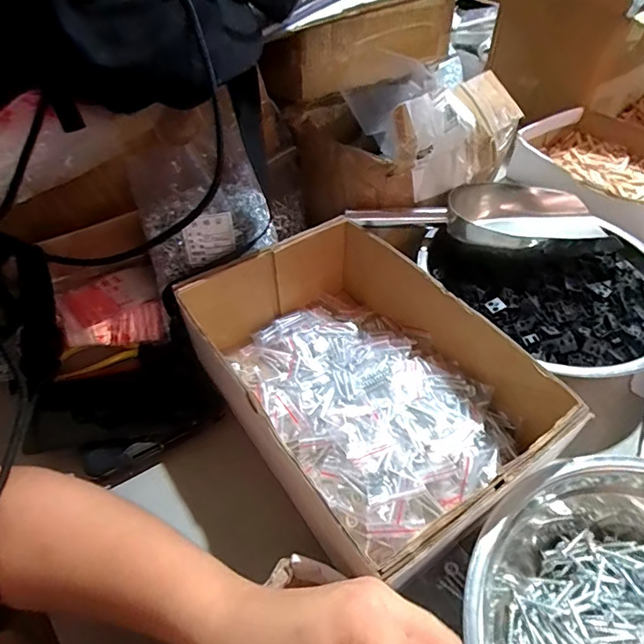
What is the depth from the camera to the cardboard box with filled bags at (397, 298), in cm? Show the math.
Edges: (215, 271), (448, 549)
Real size across the view ≈ 31.7 cm
Apparent size = √((448 − 215)² + (549 − 271)²) = 363 px
Focal length ≈ 470 px
Distance from the camera = focal length × real size ÷ apparent size = 470 × 31.7 ÷ 363 = 41.0 cm
